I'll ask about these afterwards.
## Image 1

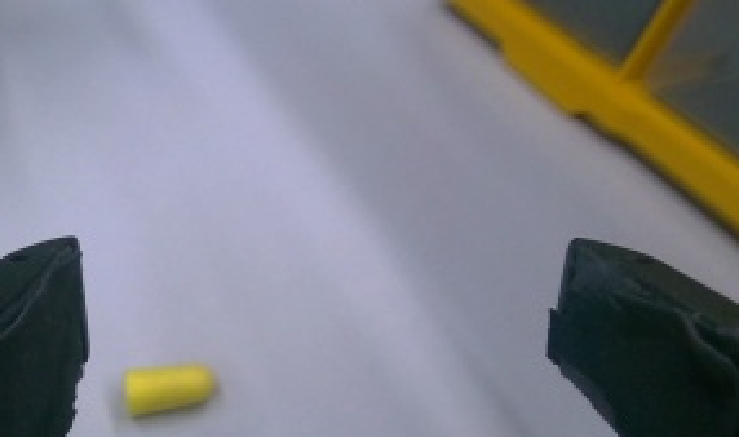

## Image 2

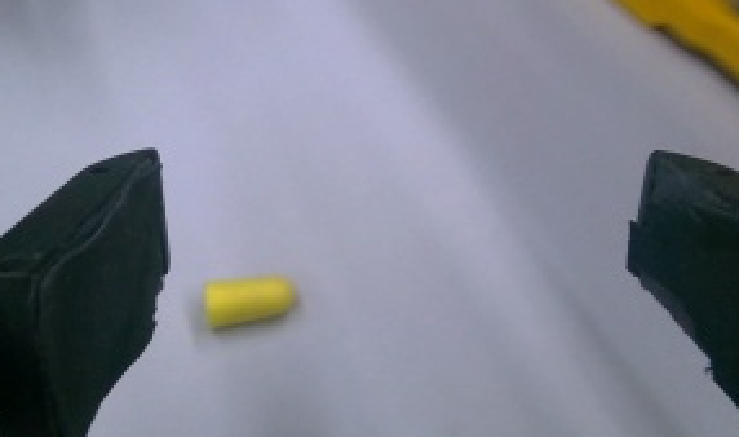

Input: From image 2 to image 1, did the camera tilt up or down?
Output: Up
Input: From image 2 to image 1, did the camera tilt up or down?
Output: Up
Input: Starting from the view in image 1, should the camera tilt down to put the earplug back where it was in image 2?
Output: Yes
